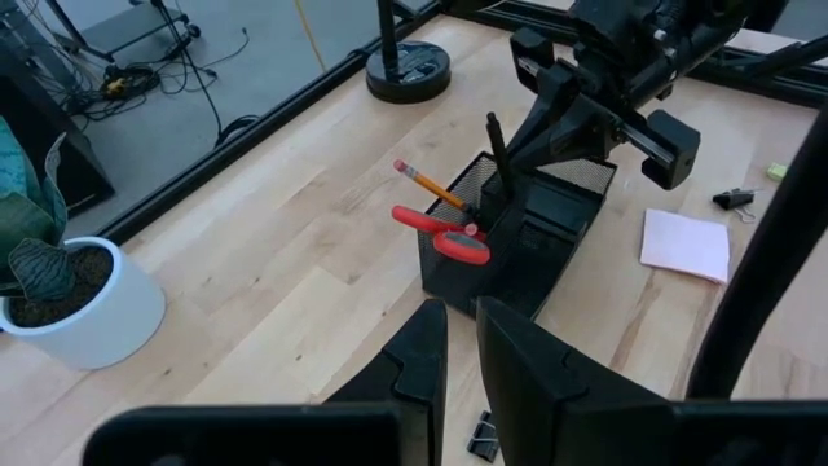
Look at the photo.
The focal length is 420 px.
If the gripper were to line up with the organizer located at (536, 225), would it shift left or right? Right.
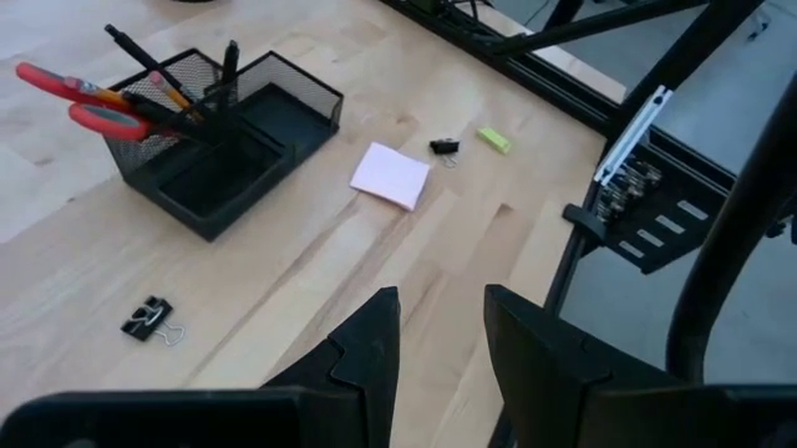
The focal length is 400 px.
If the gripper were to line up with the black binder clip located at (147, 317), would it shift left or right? Left.
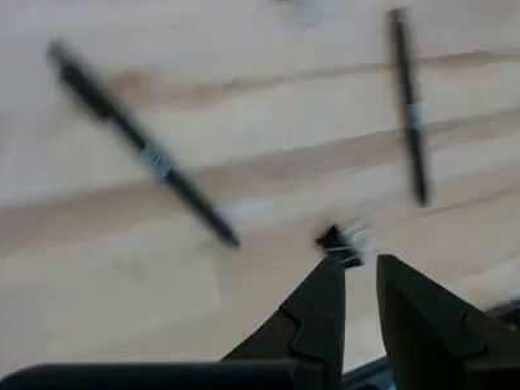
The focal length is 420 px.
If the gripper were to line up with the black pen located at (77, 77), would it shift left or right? Left.
